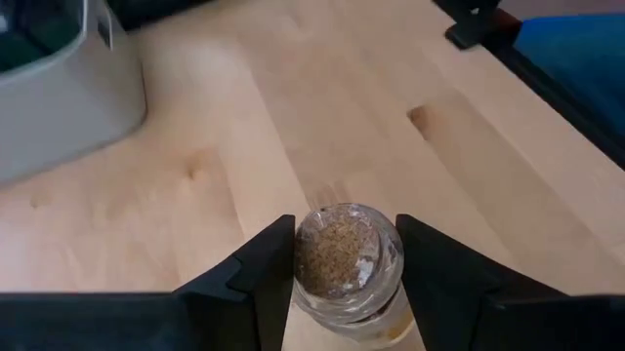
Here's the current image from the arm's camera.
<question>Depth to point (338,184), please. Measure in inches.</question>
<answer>Approx. 8.5 in.</answer>
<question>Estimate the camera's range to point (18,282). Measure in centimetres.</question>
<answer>Approx. 21.4 cm.</answer>
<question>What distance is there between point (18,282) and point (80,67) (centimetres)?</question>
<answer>Approx. 15.3 cm.</answer>
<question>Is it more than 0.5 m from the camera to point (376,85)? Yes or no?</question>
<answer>No.</answer>
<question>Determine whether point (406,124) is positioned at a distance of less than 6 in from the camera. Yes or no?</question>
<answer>No.</answer>
